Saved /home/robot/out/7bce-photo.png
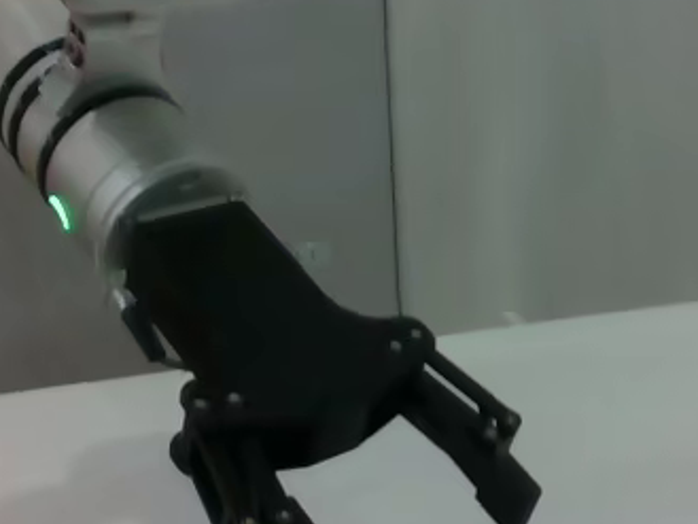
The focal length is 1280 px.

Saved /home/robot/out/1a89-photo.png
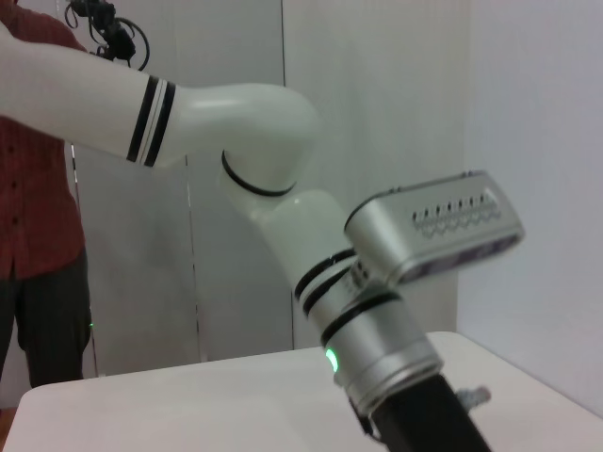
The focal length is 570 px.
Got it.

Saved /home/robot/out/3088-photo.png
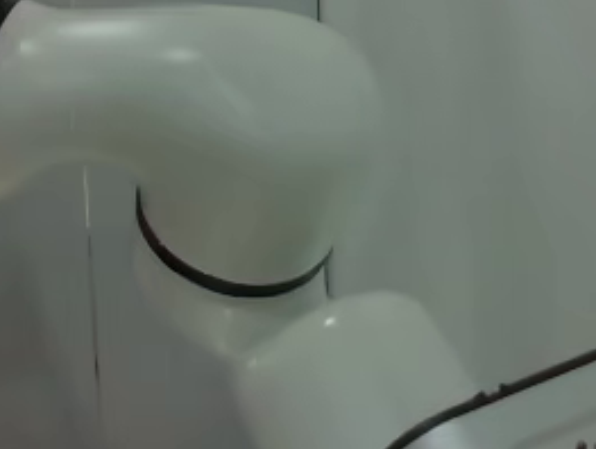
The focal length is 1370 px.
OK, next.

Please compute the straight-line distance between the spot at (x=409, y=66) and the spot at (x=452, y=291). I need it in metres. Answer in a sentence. I get 0.27 meters.
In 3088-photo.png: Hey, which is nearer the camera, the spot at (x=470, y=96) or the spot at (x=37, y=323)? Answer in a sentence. The spot at (x=470, y=96) is closer to the camera.
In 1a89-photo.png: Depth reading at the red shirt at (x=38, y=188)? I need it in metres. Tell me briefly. Estimated at 1.27 meters.
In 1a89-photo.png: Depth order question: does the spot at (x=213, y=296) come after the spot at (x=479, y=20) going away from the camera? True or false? true
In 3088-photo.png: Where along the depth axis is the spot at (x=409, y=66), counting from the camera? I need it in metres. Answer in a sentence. It's about 1.62 meters away.
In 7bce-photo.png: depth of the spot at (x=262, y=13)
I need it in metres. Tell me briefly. 1.84 meters.
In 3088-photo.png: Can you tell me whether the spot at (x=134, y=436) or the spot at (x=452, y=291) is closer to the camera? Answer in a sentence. The spot at (x=452, y=291) is nearer the lens.
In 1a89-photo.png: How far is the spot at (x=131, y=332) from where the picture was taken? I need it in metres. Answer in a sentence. I'd estimate 1.81 meters.
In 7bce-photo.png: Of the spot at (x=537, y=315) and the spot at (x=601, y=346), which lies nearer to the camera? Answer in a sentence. That's the spot at (x=601, y=346).
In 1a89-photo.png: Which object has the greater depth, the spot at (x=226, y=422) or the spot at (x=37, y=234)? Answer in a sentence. The spot at (x=37, y=234) lies farther out.
